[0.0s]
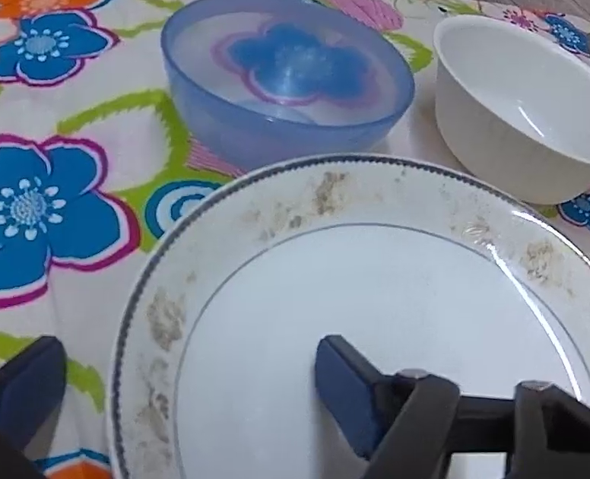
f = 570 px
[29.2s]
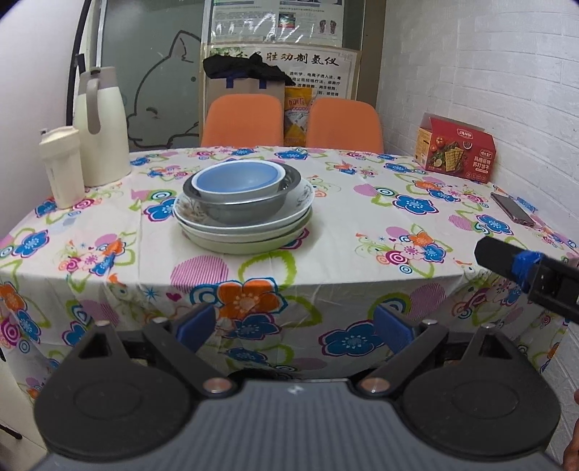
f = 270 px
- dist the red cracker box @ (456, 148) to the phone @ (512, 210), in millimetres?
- The distance is about 251 mm.
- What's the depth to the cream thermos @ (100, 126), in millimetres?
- About 379 mm.
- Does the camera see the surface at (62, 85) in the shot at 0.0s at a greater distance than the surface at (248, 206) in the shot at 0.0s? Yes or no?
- Yes.
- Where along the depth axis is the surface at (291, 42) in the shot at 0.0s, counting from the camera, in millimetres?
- Roughly 253 mm.
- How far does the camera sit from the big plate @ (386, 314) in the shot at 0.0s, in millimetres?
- 178 mm from the camera.
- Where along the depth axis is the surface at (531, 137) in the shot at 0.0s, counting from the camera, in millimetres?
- Roughly 204 mm from the viewpoint.
